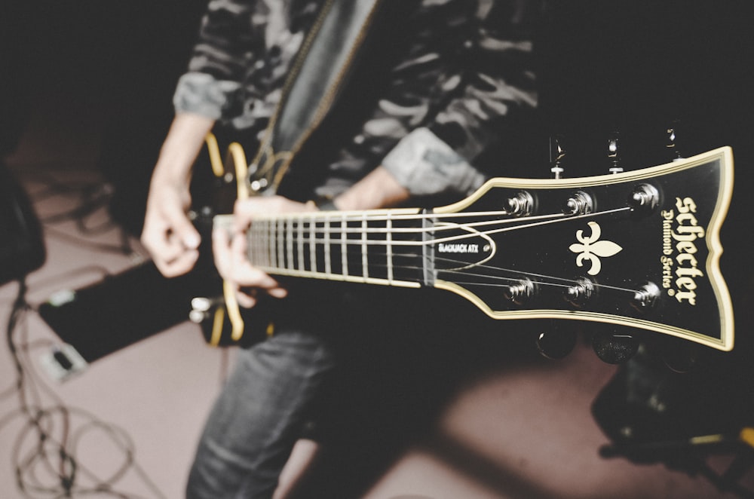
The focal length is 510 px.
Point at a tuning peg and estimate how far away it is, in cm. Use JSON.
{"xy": [614, 347], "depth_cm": 28.7}
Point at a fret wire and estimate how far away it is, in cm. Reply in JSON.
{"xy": [390, 249], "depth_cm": 37.6}
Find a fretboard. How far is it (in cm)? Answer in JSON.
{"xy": [344, 246], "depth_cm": 41.1}
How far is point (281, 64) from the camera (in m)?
0.569
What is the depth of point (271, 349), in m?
0.555
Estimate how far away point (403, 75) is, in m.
0.531
